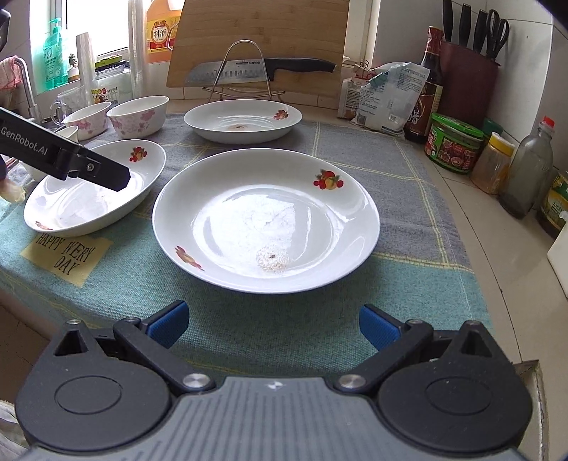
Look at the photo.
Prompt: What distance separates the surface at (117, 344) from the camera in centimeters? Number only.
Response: 7.5

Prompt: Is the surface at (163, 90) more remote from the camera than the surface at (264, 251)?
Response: yes

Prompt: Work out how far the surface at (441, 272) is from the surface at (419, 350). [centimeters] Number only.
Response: 16.9

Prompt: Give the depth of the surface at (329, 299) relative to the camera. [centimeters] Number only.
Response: 18.2

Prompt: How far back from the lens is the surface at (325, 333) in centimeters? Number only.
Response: 16.3

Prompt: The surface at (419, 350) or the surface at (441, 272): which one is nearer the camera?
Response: surface at (419, 350)

